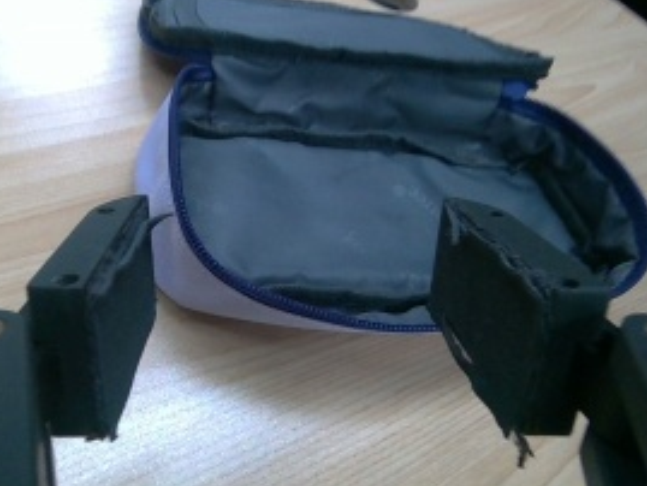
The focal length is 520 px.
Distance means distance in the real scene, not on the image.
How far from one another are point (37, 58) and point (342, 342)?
20.0 cm

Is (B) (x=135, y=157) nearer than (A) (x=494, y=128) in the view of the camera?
Yes

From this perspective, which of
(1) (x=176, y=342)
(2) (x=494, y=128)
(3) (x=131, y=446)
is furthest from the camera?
(2) (x=494, y=128)

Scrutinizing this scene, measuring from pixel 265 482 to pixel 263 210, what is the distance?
0.340ft

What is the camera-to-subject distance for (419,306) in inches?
8.23

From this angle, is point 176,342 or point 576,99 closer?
point 176,342

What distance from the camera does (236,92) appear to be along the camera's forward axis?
0.799ft

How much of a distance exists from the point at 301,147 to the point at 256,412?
12.9cm

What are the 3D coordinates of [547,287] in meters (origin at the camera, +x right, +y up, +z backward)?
(0.031, -0.006, -0.078)

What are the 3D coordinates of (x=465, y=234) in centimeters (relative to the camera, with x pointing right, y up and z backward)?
(2.5, 0.2, -9.7)

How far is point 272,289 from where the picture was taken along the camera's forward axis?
7.31 inches

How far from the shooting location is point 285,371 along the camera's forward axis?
192 millimetres

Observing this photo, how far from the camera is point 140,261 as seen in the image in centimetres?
9.0

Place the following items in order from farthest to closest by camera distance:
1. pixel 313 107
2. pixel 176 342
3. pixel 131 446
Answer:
pixel 313 107 → pixel 176 342 → pixel 131 446

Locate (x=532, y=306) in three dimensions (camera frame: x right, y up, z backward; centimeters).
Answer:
(3.0, -0.9, -8.0)

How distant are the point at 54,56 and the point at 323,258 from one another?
0.170 meters

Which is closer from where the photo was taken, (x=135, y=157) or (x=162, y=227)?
(x=162, y=227)

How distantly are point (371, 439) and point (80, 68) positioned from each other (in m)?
0.217

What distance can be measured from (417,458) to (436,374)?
1.40 inches

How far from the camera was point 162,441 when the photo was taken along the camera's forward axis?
163 mm

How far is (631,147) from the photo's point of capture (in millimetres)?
364

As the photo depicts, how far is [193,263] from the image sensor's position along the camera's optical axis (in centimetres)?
16.2

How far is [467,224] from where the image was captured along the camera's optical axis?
98 mm
